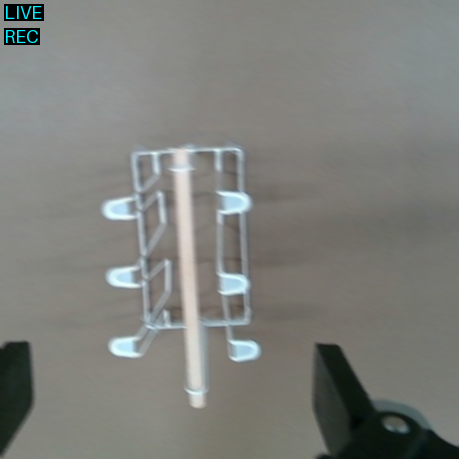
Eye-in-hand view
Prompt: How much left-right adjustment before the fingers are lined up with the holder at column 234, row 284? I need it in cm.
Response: right: 4.0

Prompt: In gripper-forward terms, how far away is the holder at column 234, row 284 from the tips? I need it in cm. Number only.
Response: 29.4

